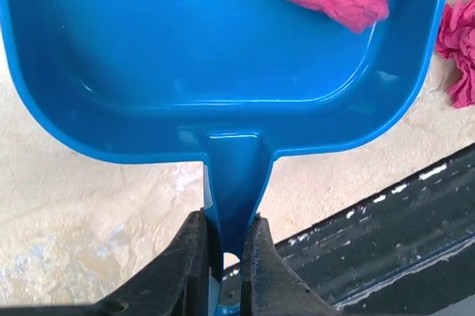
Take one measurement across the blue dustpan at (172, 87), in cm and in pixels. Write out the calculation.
Actual size ~ 11.1 cm
Edges: (16, 87), (419, 87)
Apparent size = 419 - 16 = 403 px
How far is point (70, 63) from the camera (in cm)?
12.1
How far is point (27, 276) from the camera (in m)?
0.250
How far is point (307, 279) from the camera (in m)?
0.276
